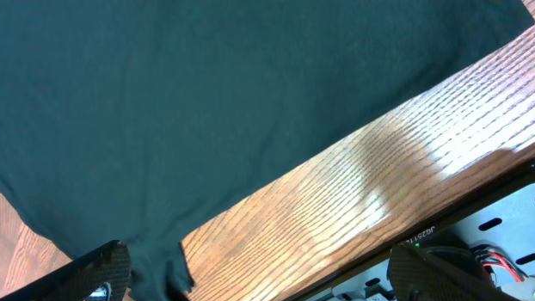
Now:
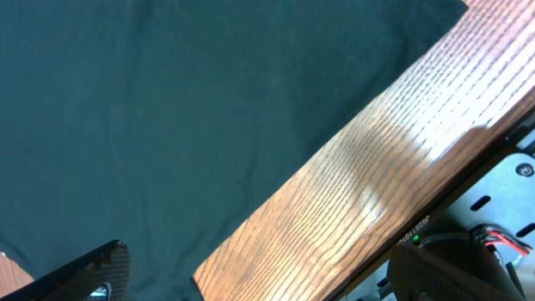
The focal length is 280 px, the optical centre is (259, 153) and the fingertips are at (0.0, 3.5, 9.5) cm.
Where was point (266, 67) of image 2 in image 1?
[305, 45]
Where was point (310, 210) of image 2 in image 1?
[315, 199]
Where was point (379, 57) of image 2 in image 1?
[426, 57]
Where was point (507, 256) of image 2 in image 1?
[501, 280]
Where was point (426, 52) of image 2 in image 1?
[475, 62]
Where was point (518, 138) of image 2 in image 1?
out of view
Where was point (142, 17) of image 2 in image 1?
out of view
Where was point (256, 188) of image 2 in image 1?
[266, 167]
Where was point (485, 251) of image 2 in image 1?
[483, 271]
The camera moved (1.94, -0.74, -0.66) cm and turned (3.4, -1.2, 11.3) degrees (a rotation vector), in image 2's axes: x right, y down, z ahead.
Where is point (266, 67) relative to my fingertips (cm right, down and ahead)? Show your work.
In image 1: (305, 45)
Lens distortion: small
Without the rotation = (305, 45) rotated by (-3.4, 1.2, -11.3) degrees = (290, 56)
Disparity in x = 290 - 266 = 24 px
Pixels from centre = 290 - 259 = 31 px
Depth = (focal length * move right - pixels from centre * move ahead) / disparity = (280 * 1.94 - 31 * (-0.66)) / 24 = (543.2 - (-20.46)) / 24 = 563.66 / 24 = 23.5 cm
Right of the camera = (x - centre x) * depth / focal length = (266 - 259) * 23.5 / 280 = 0.6 cm
Down from the camera = (y - centre y) * depth / focal length = (67 - 153) * 23.5 / 280 = -7.2 cm
Offset = (right, down, depth) - fingertips = (0.6, -7.2, 23.5) - (0.0, 3.5, 9.5) = (0.6, -10.7, 14.0) cm
If I closed now, would that point be between the fingertips? no
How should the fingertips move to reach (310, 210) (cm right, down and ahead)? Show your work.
In image 1: (315, 199)
Lens distortion: small
Without the rotation = (315, 199) rotated by (-3.4, 1.2, -11.3) degrees = (331, 204)
Disparity in x = 331 - 310 = 21 px
Pixels from centre = 331 - 259 = 72 px
Depth = (focal length * move right - pixels from centre * move ahead) / disparity = (280 * 1.94 - 72 * (-0.66)) / 21 = (543.2 - (-47.52)) / 21 = 590.72 / 21 = 28.1 cm
Right of the camera = (x - centre x) * depth / focal length = (310 - 259) * 28.1 / 280 = 5.1 cm
Down from the camera = (y - centre y) * depth / focal length = (210 - 153) * 28.1 / 280 = 5.7 cm
Offset = (right, down, depth) - fingertips = (5.1, 5.7, 28.1) - (0.0, 3.5, 9.5) = (5.1, 2.2, 18.6) cm
If I closed now, would that point be between the fingertips? no
